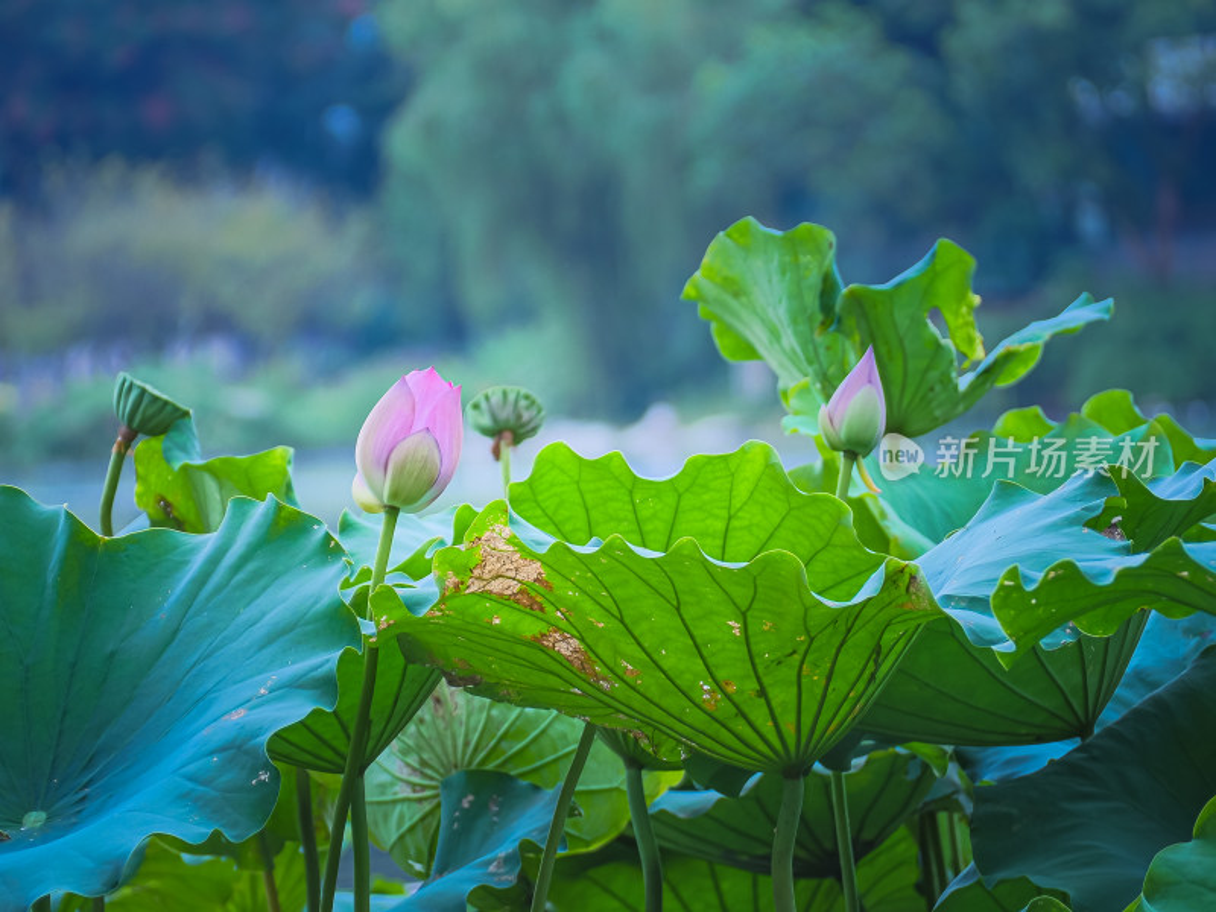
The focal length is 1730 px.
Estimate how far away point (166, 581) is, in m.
1.22
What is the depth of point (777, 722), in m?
1.08
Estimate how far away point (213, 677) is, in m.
1.15
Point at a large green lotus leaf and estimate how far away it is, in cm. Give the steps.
Position in the image: (669, 640)
Opposite edges: (409, 622), (893, 663)
Span in pixels = sqrt((893 - 409)^2 + (663 - 622)^2) = 486 px
True span ≈ 29.7 cm
Depth = focal length * true span / span in pixels = 1730 * 29.7 / 486 = 105.7 cm
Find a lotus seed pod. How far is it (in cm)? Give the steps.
Position in the image: (506, 414)
Opposite edges: (465, 409), (543, 417)
Span in pixels = sqrt((543 - 465)^2 + (417 - 409)^2) = 78 px
True span ≈ 6.7 cm
Depth = focal length * true span / span in pixels = 1730 * 6.7 / 78 = 148.6 cm
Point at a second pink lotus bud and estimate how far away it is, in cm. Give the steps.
Position in the image: (409, 444)
Opposite edges: (377, 511), (440, 377)
Span in pixels = sqrt((440 - 377)^2 + (511 - 377)^2) = 148 px
True span ≈ 10.1 cm
Depth = focal length * true span / span in pixels = 1730 * 10.1 / 148 = 118.1 cm
